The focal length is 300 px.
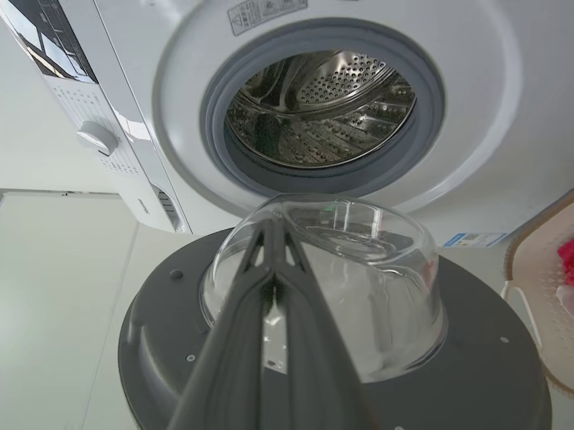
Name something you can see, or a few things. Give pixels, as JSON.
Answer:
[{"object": "glass bowl", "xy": [367, 269]}]

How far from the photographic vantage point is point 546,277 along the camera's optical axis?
50.5 cm

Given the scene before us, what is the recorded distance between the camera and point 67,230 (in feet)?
4.71

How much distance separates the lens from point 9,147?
4.065ft

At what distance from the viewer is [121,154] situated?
0.46 m

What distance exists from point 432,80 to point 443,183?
0.22 metres

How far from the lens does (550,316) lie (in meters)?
0.48

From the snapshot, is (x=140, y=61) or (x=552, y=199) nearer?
(x=140, y=61)

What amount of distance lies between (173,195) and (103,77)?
0.25 m

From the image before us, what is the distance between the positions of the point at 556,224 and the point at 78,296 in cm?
159.8

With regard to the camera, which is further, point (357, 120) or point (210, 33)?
point (357, 120)

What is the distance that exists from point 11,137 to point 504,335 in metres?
1.73

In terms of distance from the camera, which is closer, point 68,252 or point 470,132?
point 470,132

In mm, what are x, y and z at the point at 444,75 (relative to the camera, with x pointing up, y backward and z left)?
(167, -359, -187)

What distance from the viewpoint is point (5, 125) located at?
112.9 cm

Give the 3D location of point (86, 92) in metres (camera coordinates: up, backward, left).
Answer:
(0.157, -0.361, 0.258)

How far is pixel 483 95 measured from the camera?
38.0cm

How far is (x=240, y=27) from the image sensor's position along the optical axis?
30.7 cm
